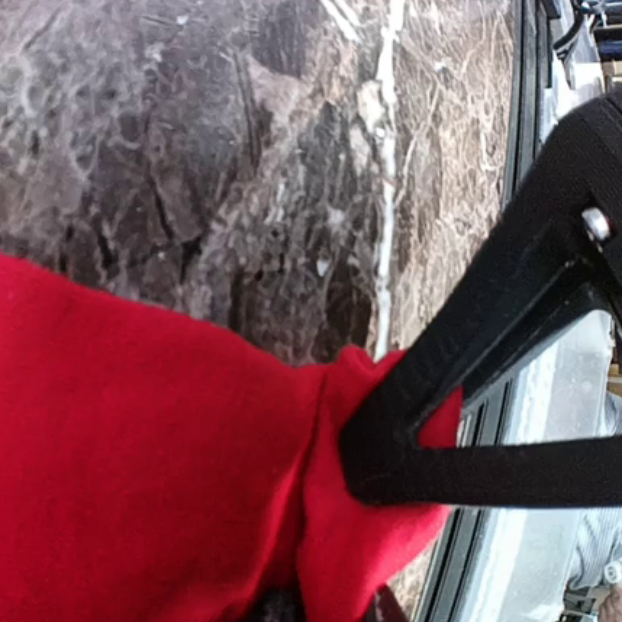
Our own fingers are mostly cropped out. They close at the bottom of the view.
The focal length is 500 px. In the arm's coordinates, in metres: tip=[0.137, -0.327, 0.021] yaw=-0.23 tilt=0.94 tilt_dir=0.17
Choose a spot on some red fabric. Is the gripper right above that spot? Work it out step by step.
Red fabric: at (96, 473)
Going straight down, the gripper lands at: (302, 590)
Offset right in the picture ≈ -0.040 m
Offset up in the picture ≈ 0.038 m
Picture right, in the arm's axes = (cos(yaw), sin(yaw)) = (cos(-0.23), sin(-0.23)) = (0.974, -0.228)
Picture up, in the arm's axes = (-sin(yaw), cos(yaw)) = (0.228, 0.974)
Move = offset right · picture right + offset up · picture up = -0.040 · (0.974, -0.228) + 0.038 · (0.228, 0.974) = (-0.030, 0.046) m
Goal = tip + move = (0.137, -0.327) + (-0.030, 0.046) = (0.107, -0.281) m
Distance to move = √((-0.030)² + 0.046²) = 0.055 m
Lined up (within 0.02 m)? 0.055 ≥ 0.02, so no
